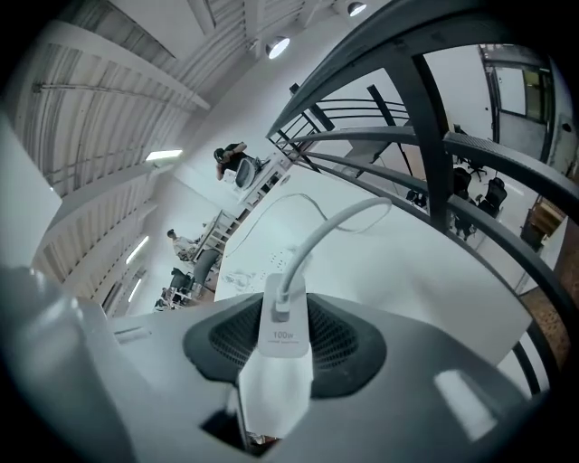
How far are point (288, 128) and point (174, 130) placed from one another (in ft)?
8.810

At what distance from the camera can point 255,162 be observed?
140.5 centimetres

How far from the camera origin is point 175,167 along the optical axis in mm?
2878

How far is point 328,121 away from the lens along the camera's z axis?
2.105m

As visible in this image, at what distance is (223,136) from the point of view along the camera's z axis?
2.845 m

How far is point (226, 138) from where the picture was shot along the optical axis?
289.6cm

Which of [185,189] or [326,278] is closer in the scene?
[326,278]

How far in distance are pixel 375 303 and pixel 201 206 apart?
4462mm

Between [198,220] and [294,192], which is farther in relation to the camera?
[198,220]

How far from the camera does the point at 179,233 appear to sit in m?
3.817

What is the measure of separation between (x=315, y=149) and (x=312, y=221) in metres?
2.408

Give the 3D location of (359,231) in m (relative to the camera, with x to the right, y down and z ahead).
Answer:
(0.110, 0.006, 0.193)

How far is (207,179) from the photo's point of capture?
129.76 inches

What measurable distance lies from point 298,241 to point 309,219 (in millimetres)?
58

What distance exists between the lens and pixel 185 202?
135.69 inches

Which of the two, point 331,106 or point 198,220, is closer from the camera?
point 331,106

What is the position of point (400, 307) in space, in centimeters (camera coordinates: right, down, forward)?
(11.6, 8.3, 10.4)

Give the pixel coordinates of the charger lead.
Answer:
(335,222)
